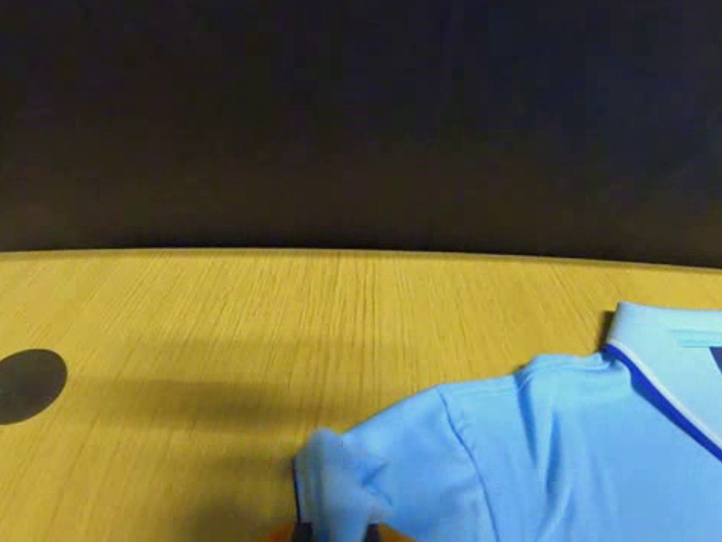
Operator: Work out how far the wooden table at pixel (x=55, y=494) is from the camera's viewpoint.
Robot: 13.8 centimetres
Operator: Now determine: pixel (x=420, y=208) or pixel (x=158, y=516), which is farther from the camera?
Robot: pixel (x=420, y=208)
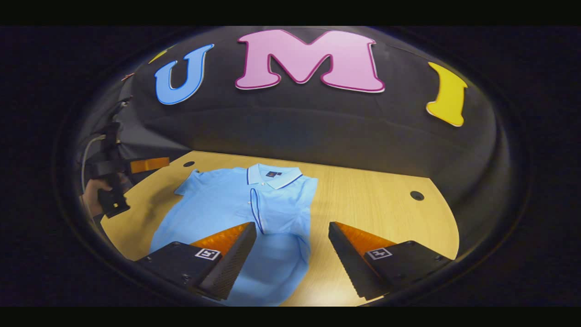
Operator: Work out how far the wooden tabletop at pixel (x=378, y=205) is from the camera's viewpoint.
Robot: 30.9 centimetres
Operator: Now determine: the collar at pixel (x=272, y=175) or the shirt at pixel (x=235, y=214), which is farther from the camera?
Robot: the collar
